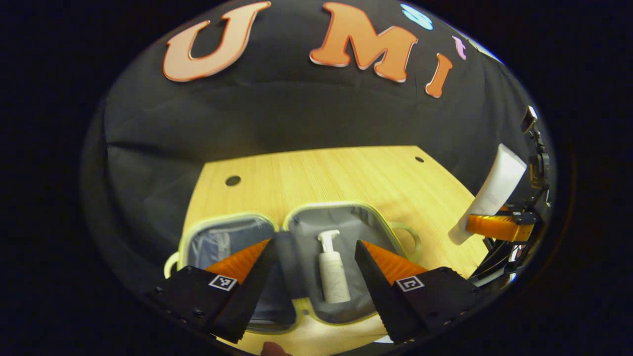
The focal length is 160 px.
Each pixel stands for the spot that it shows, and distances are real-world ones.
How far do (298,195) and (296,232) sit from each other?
0.180 meters

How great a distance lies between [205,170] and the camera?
55.0 centimetres

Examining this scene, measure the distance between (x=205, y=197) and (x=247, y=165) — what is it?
232mm

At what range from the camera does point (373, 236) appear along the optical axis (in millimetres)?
346

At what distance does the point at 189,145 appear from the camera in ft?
1.442

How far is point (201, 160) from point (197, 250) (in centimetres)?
42.2

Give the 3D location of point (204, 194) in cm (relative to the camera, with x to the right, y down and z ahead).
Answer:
(-38.5, 5.2, 44.8)

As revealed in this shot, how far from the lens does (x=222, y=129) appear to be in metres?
0.453

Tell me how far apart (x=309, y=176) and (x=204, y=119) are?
0.446 metres

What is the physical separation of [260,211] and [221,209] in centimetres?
12.7

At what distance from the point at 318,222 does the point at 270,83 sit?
0.459 metres

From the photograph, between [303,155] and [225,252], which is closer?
[225,252]

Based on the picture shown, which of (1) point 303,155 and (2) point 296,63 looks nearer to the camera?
(2) point 296,63

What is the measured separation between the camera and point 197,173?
547 mm

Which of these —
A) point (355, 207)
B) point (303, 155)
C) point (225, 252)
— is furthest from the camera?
point (303, 155)

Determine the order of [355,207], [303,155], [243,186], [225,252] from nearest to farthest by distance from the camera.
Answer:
1. [225,252]
2. [355,207]
3. [243,186]
4. [303,155]

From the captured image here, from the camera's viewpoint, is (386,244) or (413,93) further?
(413,93)

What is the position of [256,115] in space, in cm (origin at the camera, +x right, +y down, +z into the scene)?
(-19.1, -23.8, 44.6)

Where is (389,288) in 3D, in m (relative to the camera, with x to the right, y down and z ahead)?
(0.045, 0.074, 0.067)

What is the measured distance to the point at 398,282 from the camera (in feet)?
0.215

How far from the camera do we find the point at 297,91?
0.411m

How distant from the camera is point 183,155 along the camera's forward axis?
0.455 m

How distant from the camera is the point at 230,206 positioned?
1.403 ft
